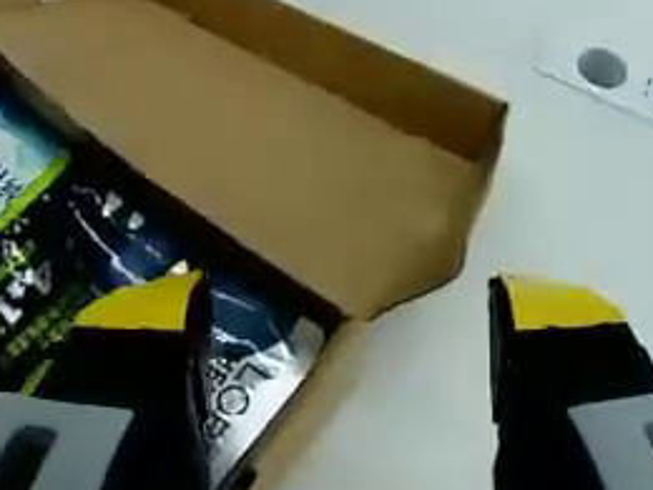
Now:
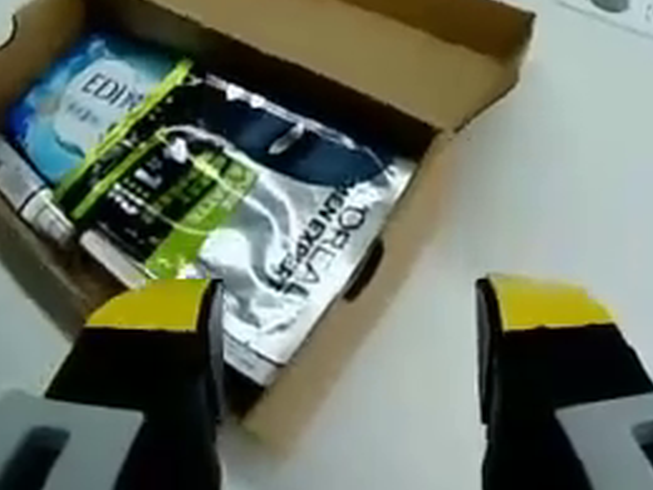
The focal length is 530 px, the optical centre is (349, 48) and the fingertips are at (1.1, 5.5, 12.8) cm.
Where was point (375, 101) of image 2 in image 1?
[270, 265]
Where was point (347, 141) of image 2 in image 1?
[240, 296]
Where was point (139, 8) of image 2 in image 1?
[18, 77]
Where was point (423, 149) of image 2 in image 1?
[331, 326]
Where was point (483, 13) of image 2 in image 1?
[448, 101]
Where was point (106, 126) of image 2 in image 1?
out of view
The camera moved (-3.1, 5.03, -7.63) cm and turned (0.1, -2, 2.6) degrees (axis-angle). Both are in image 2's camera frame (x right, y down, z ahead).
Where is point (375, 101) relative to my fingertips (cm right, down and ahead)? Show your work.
Match in image 1: (270, 265)
Lens distortion: large, but it has little effect on this depth
With the camera's turn undone = (270, 265) rotated by (-0.1, 2, -2.6) degrees = (299, 268)
Disparity in y = 268 - 101 = 167 px
Pixels from centre = 268 - 48 = 220 px
Depth = (focal length * move down - pixels from centre * move ahead) / disparity = (530 * 5.03 - 220 * (-7.63)) / 167 = (2665.9 - (-1678.6)) / 167 = 4344.5 / 167 = 26.0 cm
Right of the camera = (x - centre x) * depth / focal length = (375 - 349) * 26.0 / 530 = 1.3 cm
Down from the camera = (y - centre y) * depth / focal length = (101 - 48) * 26.0 / 530 = 2.6 cm
From the fingertips = (right, down, depth) - fingertips = (1.3, 2.6, 26.0) - (1.1, 5.5, 12.8) = (0.2, -2.9, 13.2) cm
Would closing now pinch that exact spot? no
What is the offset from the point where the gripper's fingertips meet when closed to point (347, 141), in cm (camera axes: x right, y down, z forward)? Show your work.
Match in image 1: (240, 296)
Lens distortion: too large to triangulate
Estimated depth ~ 26.5 cm
Right of the camera = (x - centre x) * depth / focal length = (347 - 349) * 26.5 / 530 = -0.1 cm
Down from the camera = (y - centre y) * depth / focal length = (141 - 48) * 26.5 / 530 = 4.7 cm
From the fingertips = (right, down, depth) - fingertips = (-0.1, 4.7, 26.5) - (1.1, 5.5, 12.8) = (-1.2, -0.8, 13.7) cm
Would closing now pinch that exact spot? no
